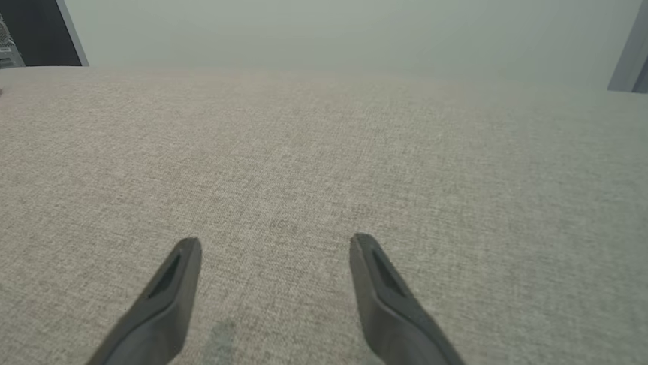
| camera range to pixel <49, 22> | 1346 mm |
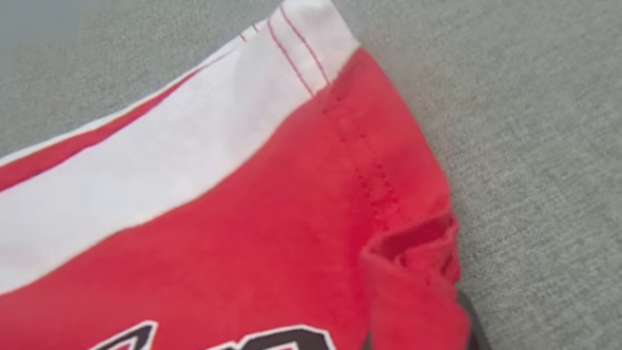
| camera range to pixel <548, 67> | 132 mm |
